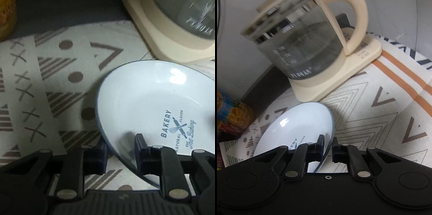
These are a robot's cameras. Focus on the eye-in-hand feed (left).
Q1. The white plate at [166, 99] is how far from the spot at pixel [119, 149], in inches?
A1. around 3.7 in

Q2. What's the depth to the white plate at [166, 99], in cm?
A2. around 20.8 cm

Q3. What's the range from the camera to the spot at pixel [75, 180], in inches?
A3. around 2.9 in

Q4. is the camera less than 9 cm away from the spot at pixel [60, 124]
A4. no

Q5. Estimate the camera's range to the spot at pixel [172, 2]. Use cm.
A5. around 21.1 cm

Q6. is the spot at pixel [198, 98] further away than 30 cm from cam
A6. no

